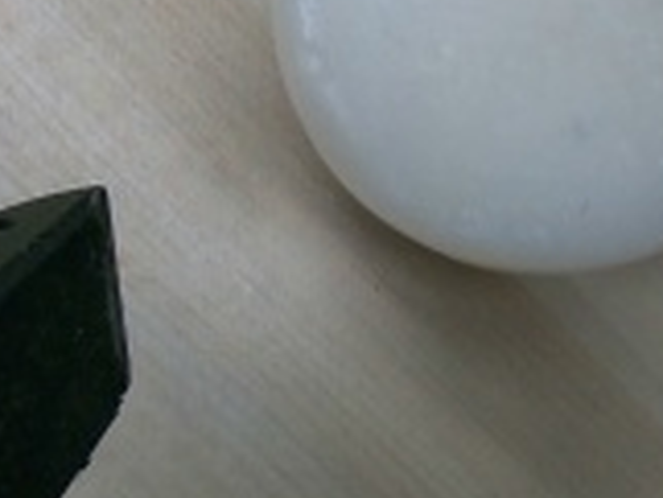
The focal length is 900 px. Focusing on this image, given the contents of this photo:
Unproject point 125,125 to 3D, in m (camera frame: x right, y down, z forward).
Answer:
(-0.030, -0.019, 0.139)

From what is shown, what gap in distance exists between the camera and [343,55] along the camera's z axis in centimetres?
9.9

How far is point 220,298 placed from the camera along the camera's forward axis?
144 millimetres

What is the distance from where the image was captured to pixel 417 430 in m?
0.145

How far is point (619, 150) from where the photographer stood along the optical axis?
9.6 cm

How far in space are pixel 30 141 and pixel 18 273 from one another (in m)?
0.068

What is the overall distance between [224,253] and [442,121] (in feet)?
0.176

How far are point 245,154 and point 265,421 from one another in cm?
4.2

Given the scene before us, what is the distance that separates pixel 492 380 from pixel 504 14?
66 millimetres

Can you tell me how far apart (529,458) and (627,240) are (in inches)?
2.22

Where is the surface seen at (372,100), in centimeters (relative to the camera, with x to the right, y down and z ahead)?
(0.5, -1.7, 10.0)

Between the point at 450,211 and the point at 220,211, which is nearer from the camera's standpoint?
the point at 450,211

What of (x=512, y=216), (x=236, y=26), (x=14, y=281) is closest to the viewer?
(x=14, y=281)

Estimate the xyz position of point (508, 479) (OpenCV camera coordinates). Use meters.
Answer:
(0.029, 0.037, 0.146)

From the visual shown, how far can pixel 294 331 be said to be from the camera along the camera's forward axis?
144 mm

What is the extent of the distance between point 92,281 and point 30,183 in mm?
59

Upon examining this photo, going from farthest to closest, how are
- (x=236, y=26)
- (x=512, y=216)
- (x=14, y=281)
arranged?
(x=236, y=26), (x=512, y=216), (x=14, y=281)

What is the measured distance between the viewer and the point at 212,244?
0.142 metres

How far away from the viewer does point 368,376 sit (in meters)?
0.144

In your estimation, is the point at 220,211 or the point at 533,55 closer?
the point at 533,55

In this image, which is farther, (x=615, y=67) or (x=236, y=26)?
(x=236, y=26)

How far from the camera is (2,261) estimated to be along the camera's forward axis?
7.9cm

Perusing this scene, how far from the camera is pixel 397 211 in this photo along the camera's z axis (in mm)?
104
